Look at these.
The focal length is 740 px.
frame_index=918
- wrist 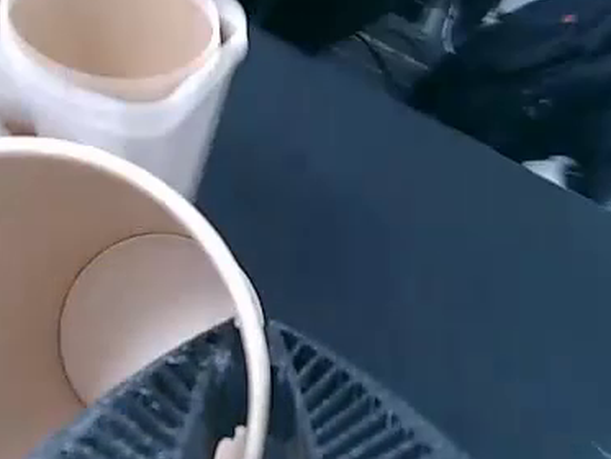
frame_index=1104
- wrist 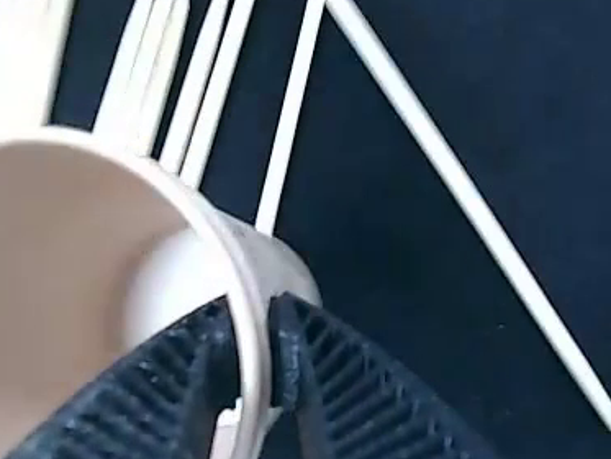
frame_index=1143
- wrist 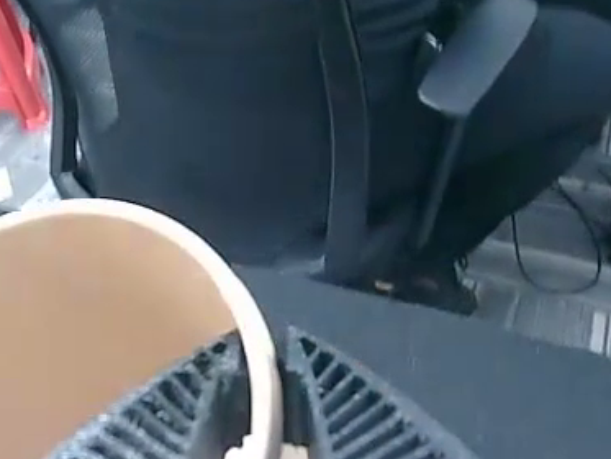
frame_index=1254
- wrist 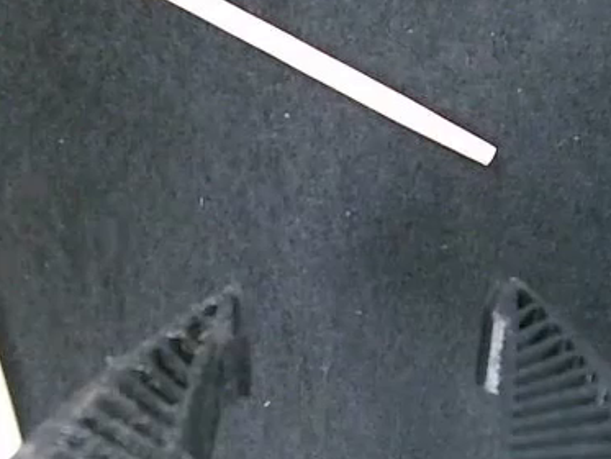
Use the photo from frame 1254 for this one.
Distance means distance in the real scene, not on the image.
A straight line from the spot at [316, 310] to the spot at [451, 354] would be 3.3cm long.
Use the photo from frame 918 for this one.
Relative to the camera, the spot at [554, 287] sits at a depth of 44.2cm.
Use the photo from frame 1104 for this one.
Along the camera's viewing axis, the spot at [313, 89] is 24.6cm out.
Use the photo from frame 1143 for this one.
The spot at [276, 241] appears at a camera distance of 77.1cm.
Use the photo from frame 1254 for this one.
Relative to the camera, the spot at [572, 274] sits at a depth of 17.2cm.
